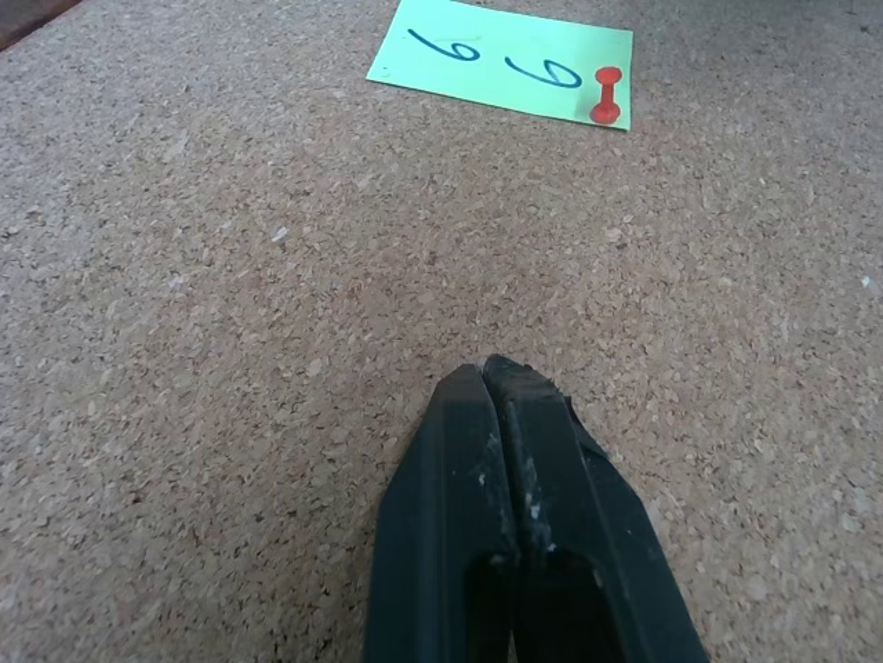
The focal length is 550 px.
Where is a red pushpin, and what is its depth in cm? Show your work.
Position in the image: (606, 93)
Edge pixels: (605, 125), (607, 67)
Span in the image = √((607 − 605)² + (125 − 67)²) = 58 px
Real span ≈ 1.5 cm
Depth = focal length × real span ÷ span in the image = 550 × 1.5 ÷ 58 = 14.2 cm
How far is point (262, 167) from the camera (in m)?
0.136
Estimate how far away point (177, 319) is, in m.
0.111
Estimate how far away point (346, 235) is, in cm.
12.5
